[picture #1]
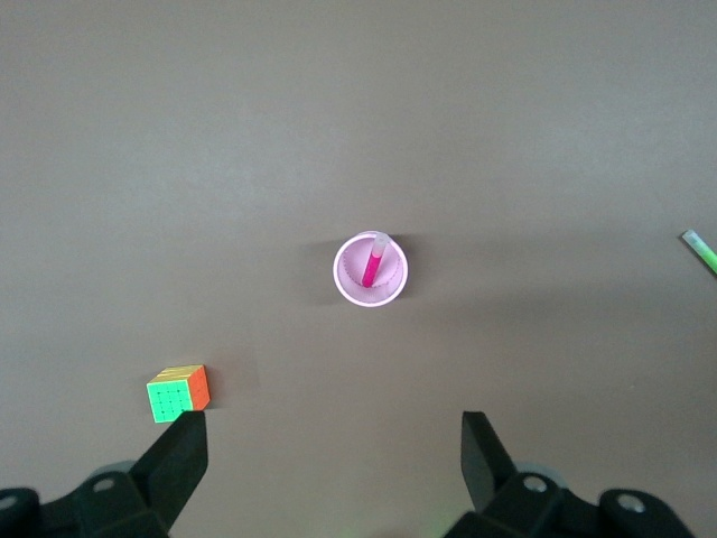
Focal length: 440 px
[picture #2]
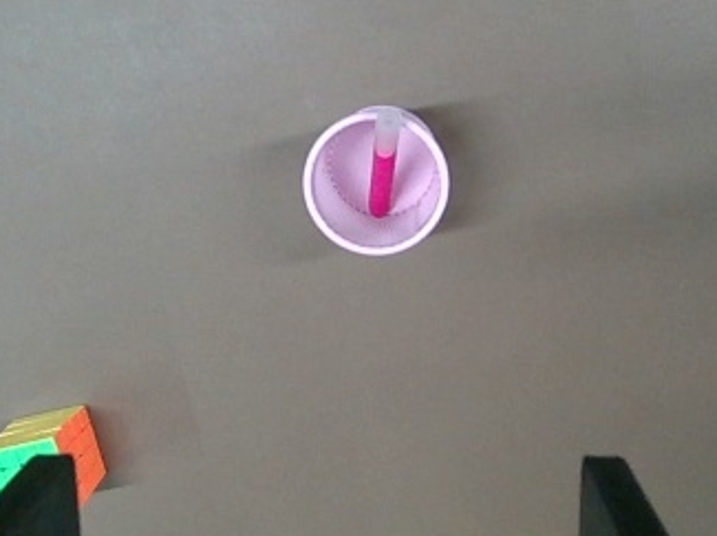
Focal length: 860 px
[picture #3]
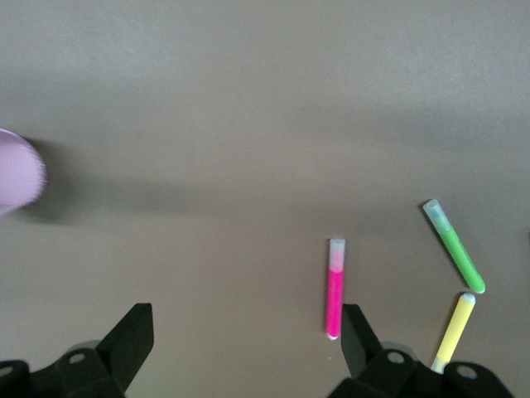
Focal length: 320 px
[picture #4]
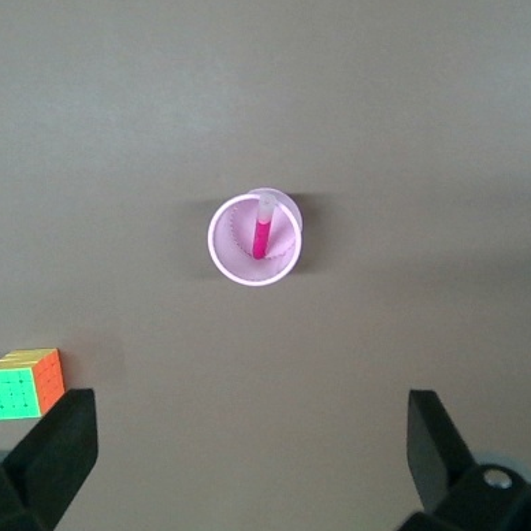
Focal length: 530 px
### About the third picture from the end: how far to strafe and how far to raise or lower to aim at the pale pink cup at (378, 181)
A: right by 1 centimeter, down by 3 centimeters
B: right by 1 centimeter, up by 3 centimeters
B

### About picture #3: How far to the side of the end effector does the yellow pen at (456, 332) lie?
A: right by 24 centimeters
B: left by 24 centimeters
A

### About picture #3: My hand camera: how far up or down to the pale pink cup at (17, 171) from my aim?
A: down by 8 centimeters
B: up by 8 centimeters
B

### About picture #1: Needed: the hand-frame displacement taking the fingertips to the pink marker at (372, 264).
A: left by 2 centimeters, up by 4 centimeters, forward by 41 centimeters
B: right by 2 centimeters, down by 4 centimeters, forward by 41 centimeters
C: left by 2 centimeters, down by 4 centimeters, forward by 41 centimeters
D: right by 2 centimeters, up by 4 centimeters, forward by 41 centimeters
D

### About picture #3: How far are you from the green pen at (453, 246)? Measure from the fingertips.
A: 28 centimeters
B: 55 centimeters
A

